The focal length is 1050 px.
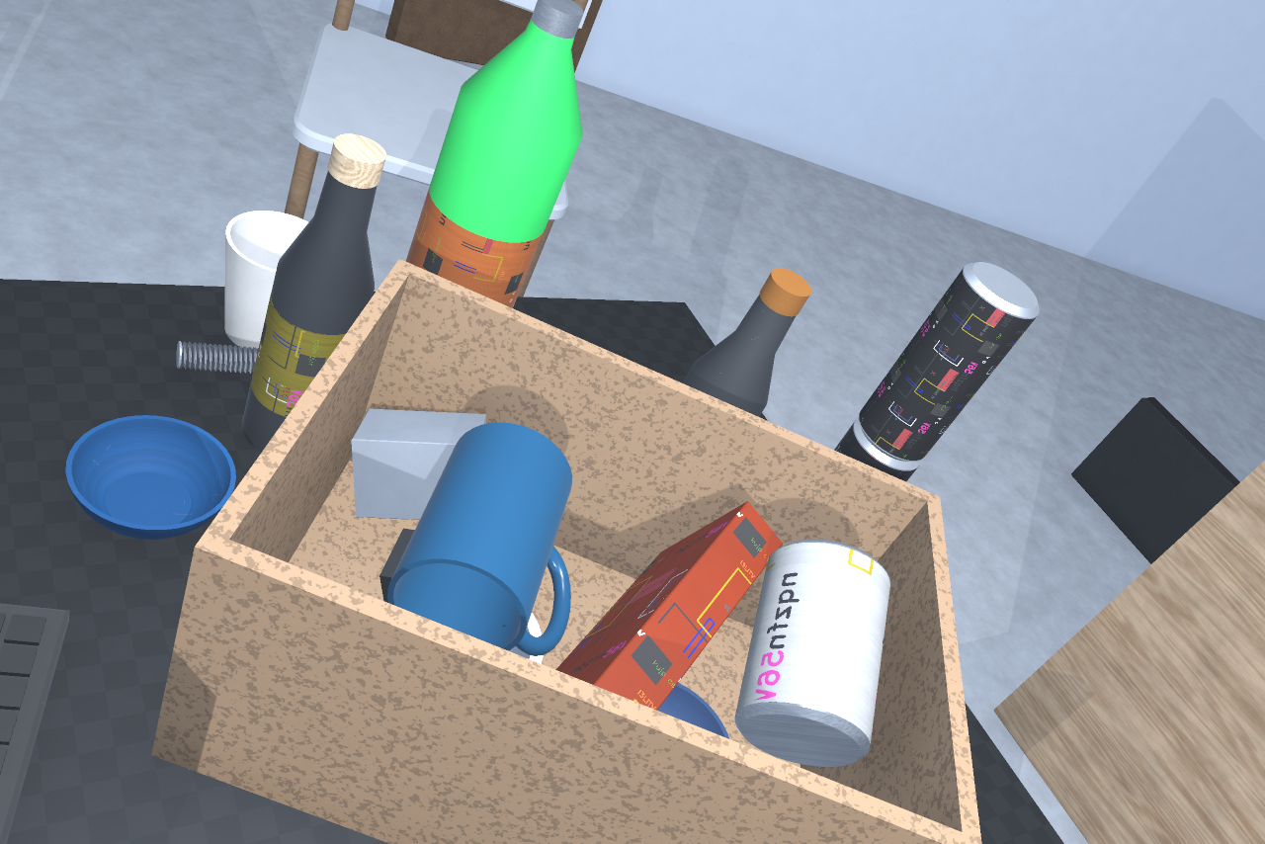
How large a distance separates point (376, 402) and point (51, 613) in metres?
0.230

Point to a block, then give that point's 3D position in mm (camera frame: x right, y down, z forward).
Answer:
(403, 459), at (-142, 23, 652)

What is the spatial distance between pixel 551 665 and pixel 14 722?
301 mm

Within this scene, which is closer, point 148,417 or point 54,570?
point 54,570

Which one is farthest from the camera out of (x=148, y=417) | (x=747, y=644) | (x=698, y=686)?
(x=747, y=644)

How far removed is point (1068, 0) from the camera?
10.665 ft

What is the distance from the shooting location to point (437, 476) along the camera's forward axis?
65.7cm

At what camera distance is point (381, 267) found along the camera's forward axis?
2.170 m

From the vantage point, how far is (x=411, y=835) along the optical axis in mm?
549

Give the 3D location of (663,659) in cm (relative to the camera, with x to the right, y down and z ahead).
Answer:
(1.7, 12.7, 56.1)

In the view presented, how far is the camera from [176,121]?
2261 mm

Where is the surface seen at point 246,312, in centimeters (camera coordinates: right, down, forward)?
(-27.8, -7.9, 75.7)

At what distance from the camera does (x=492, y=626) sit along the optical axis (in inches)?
21.61

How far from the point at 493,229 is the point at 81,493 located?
12.13 inches

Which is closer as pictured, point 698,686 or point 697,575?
point 697,575

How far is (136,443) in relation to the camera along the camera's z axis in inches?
26.02

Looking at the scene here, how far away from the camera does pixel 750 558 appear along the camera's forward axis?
2.077ft

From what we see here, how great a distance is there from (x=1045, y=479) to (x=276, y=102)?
6.816ft
